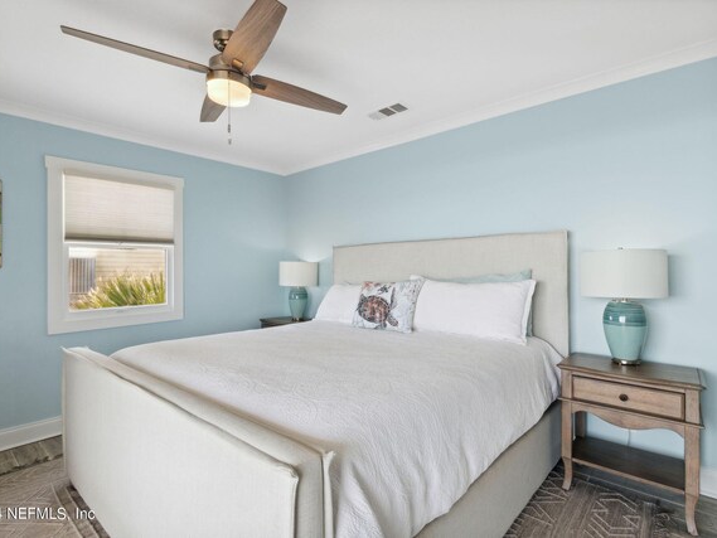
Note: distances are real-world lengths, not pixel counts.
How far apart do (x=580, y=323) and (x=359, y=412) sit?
1976mm

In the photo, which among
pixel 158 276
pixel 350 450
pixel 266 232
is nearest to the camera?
pixel 350 450

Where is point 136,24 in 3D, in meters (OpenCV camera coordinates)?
(-1.12, -1.23, 1.90)

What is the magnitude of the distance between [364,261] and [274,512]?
9.69 ft

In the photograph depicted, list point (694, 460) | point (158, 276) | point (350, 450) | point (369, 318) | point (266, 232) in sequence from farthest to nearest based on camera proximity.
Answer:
point (266, 232) > point (158, 276) > point (369, 318) > point (694, 460) > point (350, 450)

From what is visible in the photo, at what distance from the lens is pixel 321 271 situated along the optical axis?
4.32m

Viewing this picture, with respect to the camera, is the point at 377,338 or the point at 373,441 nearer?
the point at 373,441

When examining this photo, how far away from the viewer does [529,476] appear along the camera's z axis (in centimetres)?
196

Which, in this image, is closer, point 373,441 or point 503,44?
point 373,441

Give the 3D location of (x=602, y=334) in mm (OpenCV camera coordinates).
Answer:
(1583, 424, 2440)

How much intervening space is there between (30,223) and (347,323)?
2556mm

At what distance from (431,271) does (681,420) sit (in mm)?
1810

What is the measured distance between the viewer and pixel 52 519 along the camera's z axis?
6.29 feet

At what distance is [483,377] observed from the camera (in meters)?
1.74

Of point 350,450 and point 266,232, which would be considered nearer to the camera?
point 350,450

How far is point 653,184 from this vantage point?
7.48 feet

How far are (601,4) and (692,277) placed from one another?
1552 millimetres

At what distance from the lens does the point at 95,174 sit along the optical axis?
10.4 feet

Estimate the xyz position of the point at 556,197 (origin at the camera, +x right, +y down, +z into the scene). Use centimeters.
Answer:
(139, -50, 265)

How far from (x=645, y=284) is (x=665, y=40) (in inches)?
53.2

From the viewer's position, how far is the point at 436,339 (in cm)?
241

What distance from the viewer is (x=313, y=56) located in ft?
7.17

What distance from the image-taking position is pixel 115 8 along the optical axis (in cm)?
178
